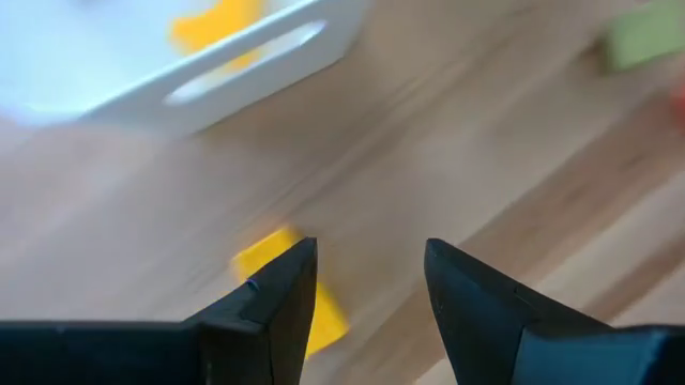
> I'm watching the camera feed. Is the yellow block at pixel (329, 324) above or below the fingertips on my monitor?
Below
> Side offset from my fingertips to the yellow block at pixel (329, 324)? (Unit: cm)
Left: 1.8 centimeters
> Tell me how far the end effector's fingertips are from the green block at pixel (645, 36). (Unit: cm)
About 19.2 centimeters
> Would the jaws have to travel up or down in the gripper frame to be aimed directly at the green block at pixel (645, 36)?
Up
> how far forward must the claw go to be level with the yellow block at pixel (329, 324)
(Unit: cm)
About 4.1 centimeters
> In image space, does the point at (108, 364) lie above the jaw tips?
No
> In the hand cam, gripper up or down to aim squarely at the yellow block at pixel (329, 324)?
Down
